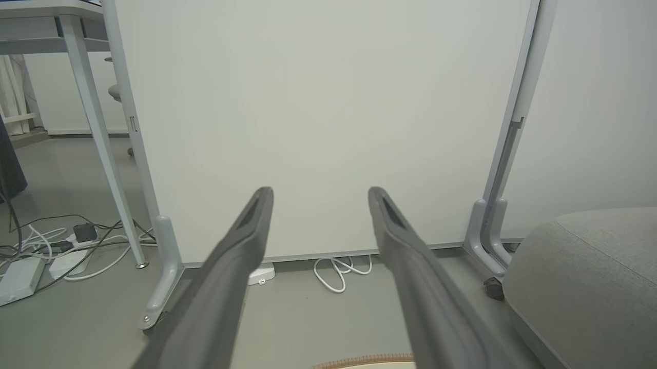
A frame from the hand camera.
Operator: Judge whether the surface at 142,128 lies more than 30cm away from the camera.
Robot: yes
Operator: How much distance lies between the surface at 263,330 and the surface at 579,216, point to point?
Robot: About 77.5cm.
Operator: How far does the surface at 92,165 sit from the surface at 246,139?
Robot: ~194.9cm
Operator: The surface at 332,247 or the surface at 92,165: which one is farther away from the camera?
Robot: The surface at 92,165 lies farther out.
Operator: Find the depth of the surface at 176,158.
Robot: The camera is 61.9cm from the surface at 176,158.
